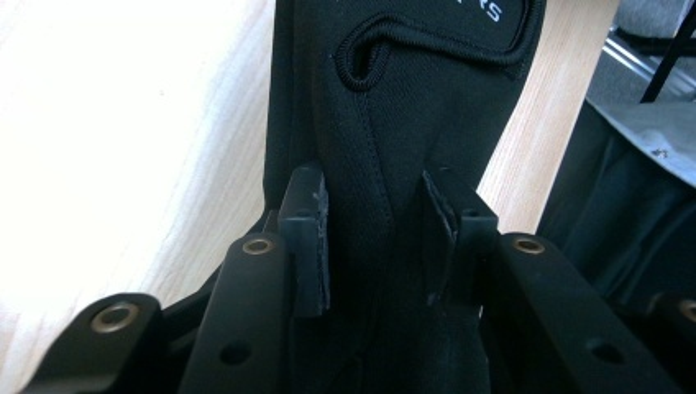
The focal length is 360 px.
Question: Depth comparison between the spot at pixel (41, 148) and the fabric @ (411, 99): which is farther?
Answer: the spot at pixel (41, 148)

Question: I'm wondering how far the spot at pixel (542, 266) is from the spot at pixel (682, 220).
Answer: 26.3 centimeters

Question: Which is the more faraway one, the spot at pixel (391, 99) or the spot at pixel (542, 266)?
Answer: the spot at pixel (391, 99)

Question: Tell me the distance from the viewpoint to the spot at pixel (297, 25).
Answer: 9.9 centimeters

